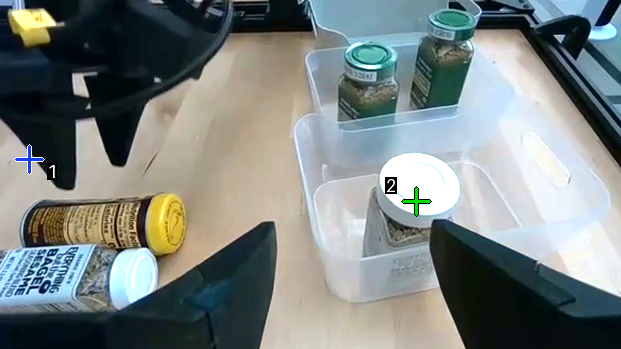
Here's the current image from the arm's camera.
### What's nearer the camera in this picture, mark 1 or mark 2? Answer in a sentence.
I'd say mark 2.

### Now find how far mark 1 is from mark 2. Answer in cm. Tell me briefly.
Looks like 42.3 centimeters.

